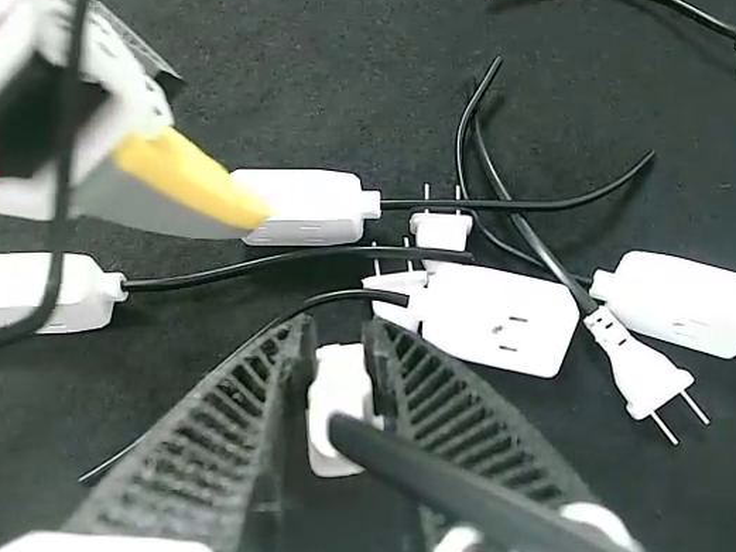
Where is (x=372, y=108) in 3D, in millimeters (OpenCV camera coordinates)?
(2, -74, 279)

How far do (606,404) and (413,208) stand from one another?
100 millimetres

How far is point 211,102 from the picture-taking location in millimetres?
286

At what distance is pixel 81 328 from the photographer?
0.238m

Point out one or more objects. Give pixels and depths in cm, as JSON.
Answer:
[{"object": "small white plug", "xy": [339, 381], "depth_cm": 12.1}]

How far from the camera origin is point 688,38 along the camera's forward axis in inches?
11.25

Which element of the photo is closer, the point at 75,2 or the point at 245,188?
the point at 75,2

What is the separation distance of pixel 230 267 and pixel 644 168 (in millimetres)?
172

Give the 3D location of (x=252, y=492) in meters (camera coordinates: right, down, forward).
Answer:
(-0.015, 0.029, 0.087)

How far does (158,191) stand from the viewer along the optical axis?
0.533 ft

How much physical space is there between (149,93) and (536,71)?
18.9cm

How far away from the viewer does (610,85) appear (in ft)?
0.911

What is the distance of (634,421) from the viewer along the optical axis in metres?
0.220

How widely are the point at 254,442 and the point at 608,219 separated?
19.7 centimetres

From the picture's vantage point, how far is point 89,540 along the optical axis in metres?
0.077

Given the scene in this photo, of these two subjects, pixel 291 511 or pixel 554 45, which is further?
pixel 554 45

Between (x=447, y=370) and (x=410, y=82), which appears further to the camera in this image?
(x=410, y=82)

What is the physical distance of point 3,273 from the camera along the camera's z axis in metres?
0.222
